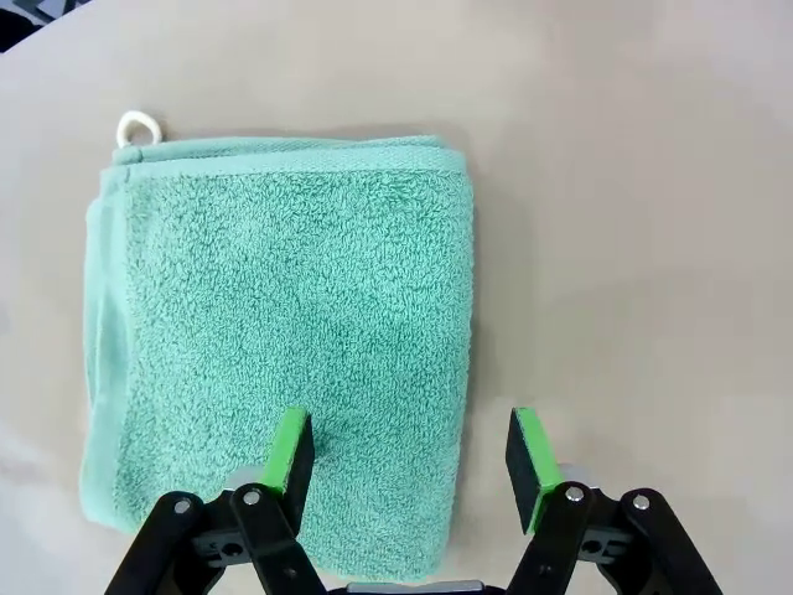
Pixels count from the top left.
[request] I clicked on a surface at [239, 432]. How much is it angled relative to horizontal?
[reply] 8°.
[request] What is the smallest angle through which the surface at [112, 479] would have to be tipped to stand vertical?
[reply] 57°.
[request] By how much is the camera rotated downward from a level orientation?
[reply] 77°.
